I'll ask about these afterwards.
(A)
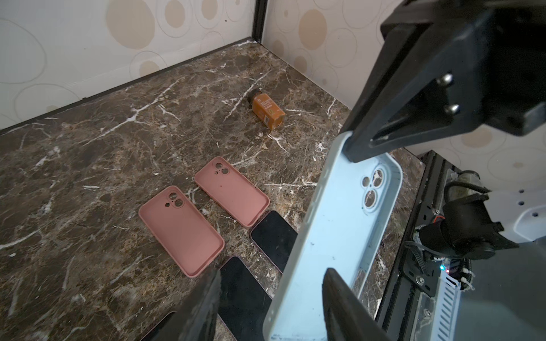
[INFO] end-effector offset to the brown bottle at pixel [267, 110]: Left: 0.2cm, then up: 0.0cm, then forward: 42.0cm.
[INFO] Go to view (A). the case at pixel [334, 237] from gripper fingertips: 7.1cm.
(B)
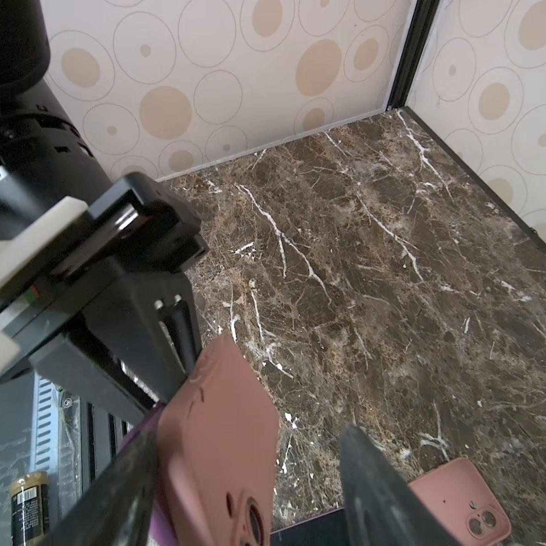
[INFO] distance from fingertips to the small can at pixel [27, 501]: 42.1cm.
